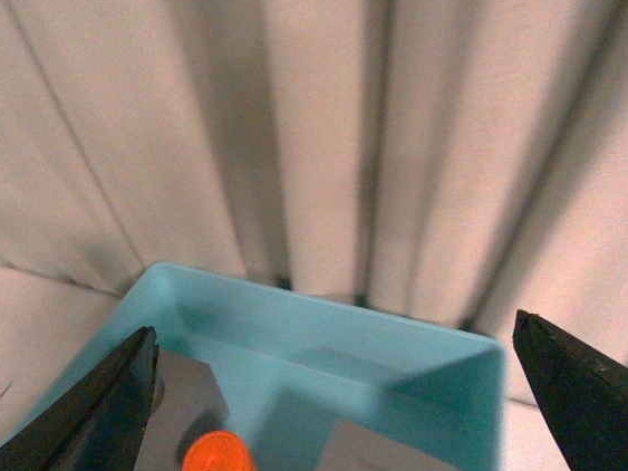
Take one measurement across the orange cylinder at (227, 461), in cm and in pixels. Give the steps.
Real size ≈ 4.7 cm
Opposite edges: (183, 461), (252, 461)
Apparent size = 252 - 183 = 69 px
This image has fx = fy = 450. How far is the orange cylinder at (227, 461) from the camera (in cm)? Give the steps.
Distance from the camera = focal length · real size / apparent size = 450 · 4.7 / 69 = 30.7 cm
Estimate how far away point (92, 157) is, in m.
0.341
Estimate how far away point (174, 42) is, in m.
0.252
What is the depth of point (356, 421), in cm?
37.8
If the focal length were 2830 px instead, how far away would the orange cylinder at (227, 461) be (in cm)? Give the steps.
Distance from the camera = focal length · real size / apparent size = 2830 · 4.7 / 69 = 192.8 cm
